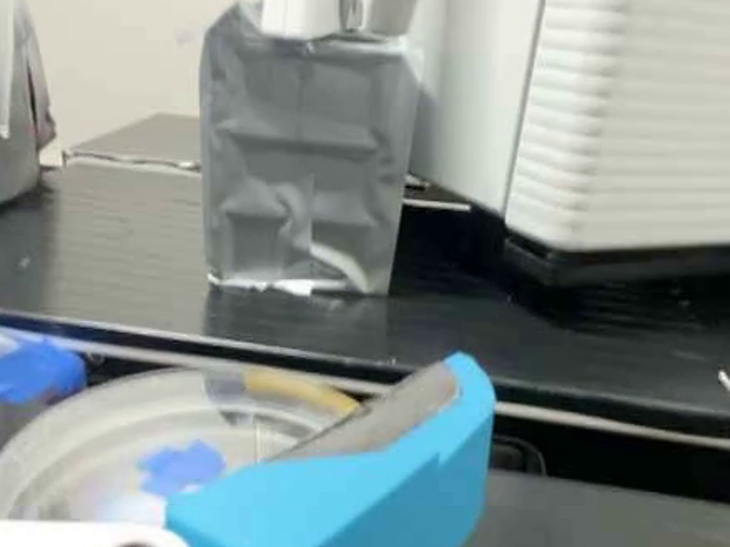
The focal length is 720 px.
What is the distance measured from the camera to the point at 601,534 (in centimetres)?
18.4

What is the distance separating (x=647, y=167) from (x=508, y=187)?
58 millimetres

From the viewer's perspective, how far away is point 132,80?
0.950 meters

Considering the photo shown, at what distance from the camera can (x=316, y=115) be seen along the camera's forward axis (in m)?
0.316

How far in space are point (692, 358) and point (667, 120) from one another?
99mm

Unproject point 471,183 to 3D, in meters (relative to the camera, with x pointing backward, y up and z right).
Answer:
(-0.351, 0.044, 0.052)

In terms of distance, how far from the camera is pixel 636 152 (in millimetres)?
295

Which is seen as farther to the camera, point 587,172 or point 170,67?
point 170,67

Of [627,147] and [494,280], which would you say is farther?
[494,280]

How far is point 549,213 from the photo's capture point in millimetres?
303

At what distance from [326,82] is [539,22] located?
9.1 cm

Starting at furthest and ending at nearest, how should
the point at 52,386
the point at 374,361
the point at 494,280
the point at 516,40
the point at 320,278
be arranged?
1. the point at 494,280
2. the point at 320,278
3. the point at 516,40
4. the point at 374,361
5. the point at 52,386

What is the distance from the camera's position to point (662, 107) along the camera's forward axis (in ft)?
0.956

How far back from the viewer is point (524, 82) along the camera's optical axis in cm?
31.1

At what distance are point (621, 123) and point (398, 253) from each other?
15.0 centimetres

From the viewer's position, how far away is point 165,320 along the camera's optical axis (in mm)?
307

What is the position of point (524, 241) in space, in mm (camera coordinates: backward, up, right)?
(-330, 14, 73)

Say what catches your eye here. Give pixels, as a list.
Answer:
- dish (77, 434)
